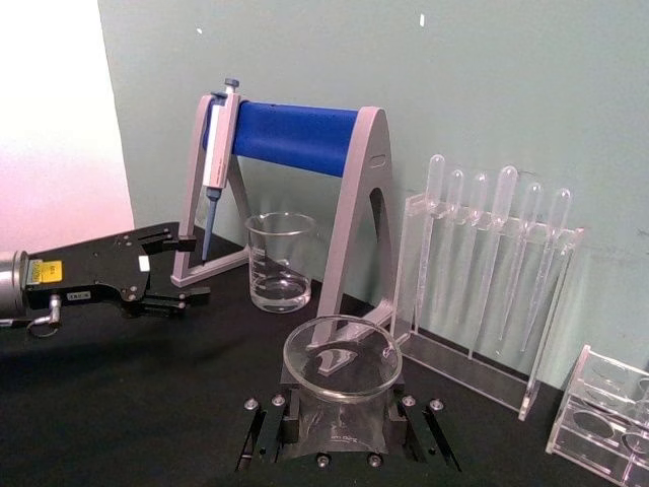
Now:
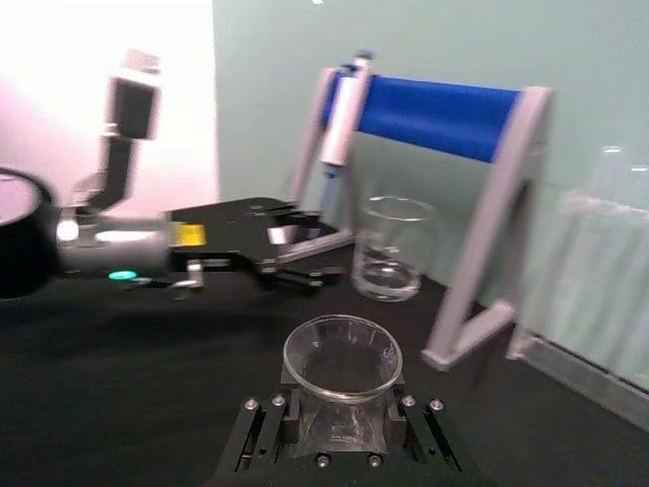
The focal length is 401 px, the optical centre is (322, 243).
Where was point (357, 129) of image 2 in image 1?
[230, 152]
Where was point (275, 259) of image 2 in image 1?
[139, 286]
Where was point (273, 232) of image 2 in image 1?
[141, 260]
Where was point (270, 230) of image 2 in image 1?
[138, 258]
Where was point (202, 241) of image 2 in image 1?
[60, 277]
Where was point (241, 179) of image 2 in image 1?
[151, 205]
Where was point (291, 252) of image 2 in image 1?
[190, 275]
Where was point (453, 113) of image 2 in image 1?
[309, 133]
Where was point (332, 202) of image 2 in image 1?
[234, 222]
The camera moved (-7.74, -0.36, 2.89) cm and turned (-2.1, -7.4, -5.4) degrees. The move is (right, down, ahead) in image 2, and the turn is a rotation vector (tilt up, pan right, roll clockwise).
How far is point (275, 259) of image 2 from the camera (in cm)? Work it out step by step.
In image 1: (139, 286)
Lens distortion: small
Without the rotation = (139, 286) rotated by (2.1, 7.4, 5.4) degrees = (196, 255)
Shift in x = 196 − 275 = -79 px
Pixels from centre = 196 − 322 = -126 px
Depth = (focal length × move right − pixels from centre × move ahead) ÷ shift = (401 × (-7.74) − (-126) × 2.89) ÷ (-79) = (-3103.74 − (-364.14)) ÷ (-79) = -2739.6 ÷ (-79) = 34.7 cm
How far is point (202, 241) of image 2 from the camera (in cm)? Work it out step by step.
In image 1: (60, 277)
Lens distortion: small
Without the rotation = (60, 277) rotated by (2.1, 7.4, 5.4) degrees = (128, 240)
Shift in x = 128 − 202 = -74 px
Pixels from centre = 128 − 322 = -194 px
Depth = (focal length × move right − pixels from centre × move ahead) ÷ shift = (401 × (-7.74) − (-194) × 2.89) ÷ (-74) = (-3103.74 − (-560.66)) ÷ (-74) = -2543.08 ÷ (-74) = 34.4 cm
